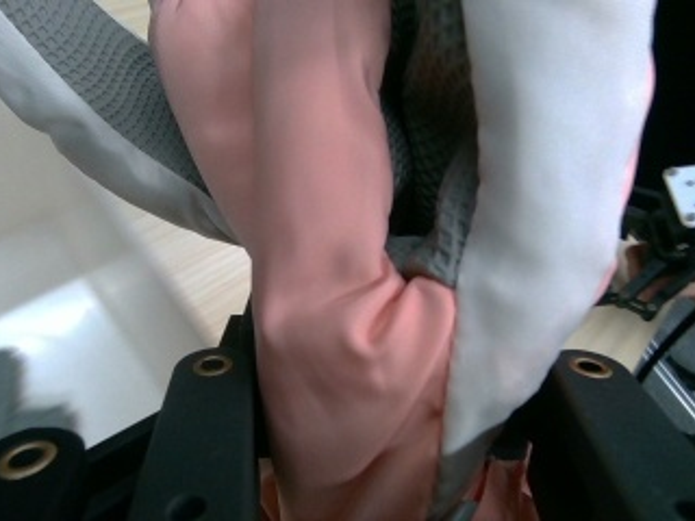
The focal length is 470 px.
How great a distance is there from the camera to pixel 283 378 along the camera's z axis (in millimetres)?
68

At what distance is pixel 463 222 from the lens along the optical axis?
6.6 centimetres

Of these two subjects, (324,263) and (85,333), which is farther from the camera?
(85,333)

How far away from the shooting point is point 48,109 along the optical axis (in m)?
0.082

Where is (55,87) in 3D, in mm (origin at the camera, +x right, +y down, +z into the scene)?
(-52, -31, 81)

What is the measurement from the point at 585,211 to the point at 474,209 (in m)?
0.013

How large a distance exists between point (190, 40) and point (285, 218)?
3.2 cm

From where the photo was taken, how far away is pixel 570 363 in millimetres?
75

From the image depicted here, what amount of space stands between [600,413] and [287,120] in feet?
0.188

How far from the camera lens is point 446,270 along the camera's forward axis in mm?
66

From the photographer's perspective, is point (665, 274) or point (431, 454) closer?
point (431, 454)

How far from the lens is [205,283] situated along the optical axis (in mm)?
337

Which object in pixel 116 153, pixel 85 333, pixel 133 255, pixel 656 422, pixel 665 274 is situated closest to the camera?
pixel 656 422

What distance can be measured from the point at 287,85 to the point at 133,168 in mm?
40

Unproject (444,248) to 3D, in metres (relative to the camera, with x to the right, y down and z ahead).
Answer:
(0.013, -0.002, 0.066)

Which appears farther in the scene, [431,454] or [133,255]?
[133,255]

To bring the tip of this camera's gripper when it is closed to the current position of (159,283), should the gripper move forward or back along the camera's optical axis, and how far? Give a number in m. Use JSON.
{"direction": "forward", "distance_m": 0.210}

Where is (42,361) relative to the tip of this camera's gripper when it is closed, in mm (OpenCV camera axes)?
(-190, 54, 163)

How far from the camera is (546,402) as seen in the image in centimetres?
7.2

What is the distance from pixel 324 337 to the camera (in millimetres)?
64

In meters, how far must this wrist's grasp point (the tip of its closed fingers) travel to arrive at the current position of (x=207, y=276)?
0.250

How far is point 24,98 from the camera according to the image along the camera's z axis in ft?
0.266

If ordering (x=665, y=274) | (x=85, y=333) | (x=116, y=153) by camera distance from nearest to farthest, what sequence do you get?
1. (x=116, y=153)
2. (x=85, y=333)
3. (x=665, y=274)

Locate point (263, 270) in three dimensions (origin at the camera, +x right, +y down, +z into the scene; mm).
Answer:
(-12, 1, 67)

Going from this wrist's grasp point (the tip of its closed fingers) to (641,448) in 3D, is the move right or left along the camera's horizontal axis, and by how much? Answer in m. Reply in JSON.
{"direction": "right", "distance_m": 0.030}

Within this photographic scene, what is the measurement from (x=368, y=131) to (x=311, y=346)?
30mm
